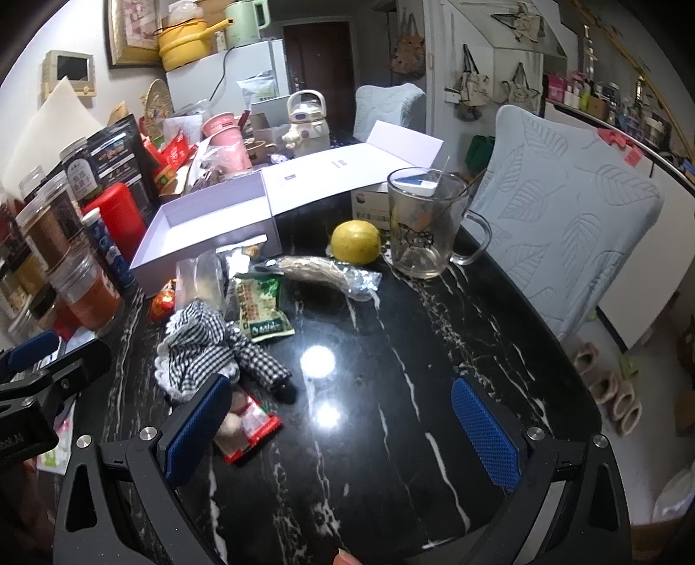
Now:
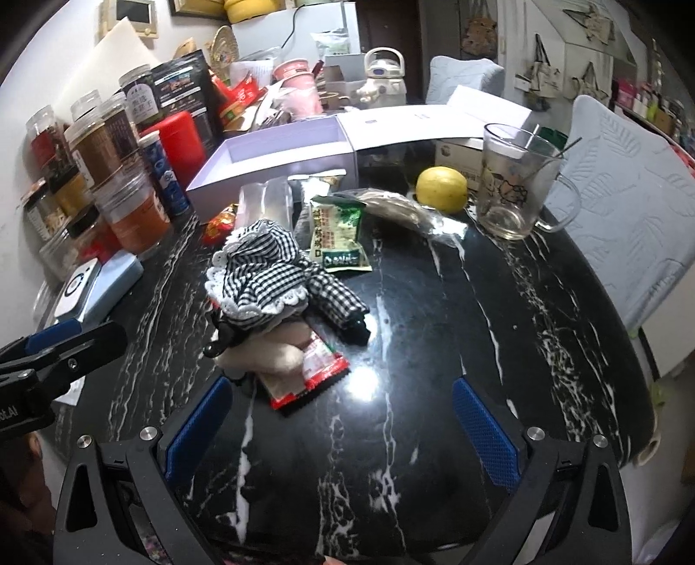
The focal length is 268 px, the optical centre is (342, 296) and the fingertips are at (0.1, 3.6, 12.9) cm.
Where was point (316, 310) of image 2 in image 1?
[250, 376]
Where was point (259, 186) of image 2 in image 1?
[191, 263]
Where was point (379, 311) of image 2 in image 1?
[303, 372]
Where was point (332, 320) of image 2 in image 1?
[262, 386]
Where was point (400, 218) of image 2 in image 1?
[316, 281]
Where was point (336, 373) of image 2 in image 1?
[272, 430]
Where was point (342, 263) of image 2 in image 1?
[268, 331]
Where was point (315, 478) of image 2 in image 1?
[270, 514]
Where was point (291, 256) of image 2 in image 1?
[220, 338]
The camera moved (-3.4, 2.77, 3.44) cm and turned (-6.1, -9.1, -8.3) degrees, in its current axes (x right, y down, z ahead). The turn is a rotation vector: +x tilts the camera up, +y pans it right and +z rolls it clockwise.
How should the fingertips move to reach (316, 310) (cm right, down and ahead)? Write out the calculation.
Same point in image 1: (250, 376)
Lens distortion: too large to triangulate
Depth: about 21.7 cm
Right of the camera = (x - centre x) * depth / focal length = (316 - 342) * 21.7 / 268 = -2.1 cm
Down from the camera = (y - centre y) * depth / focal length = (310 - 296) * 21.7 / 268 = 1.1 cm
From the fingertips = (right, down, depth) - fingertips = (-2.1, 1.1, 21.7) - (0.1, 3.6, 12.9) = (-2.2, -2.5, 8.8) cm
Between the fingers? no
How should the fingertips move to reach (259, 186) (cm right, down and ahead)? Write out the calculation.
Same point in image 1: (191, 263)
Lens distortion: too large to triangulate
Depth: about 26.9 cm
Right of the camera: about -9.2 cm
Down from the camera: about -12.2 cm
From the fingertips = (right, down, depth) - fingertips = (-9.2, -12.2, 26.9) - (0.1, 3.6, 12.9) = (-9.3, -15.8, 14.0) cm
Between the fingers? no
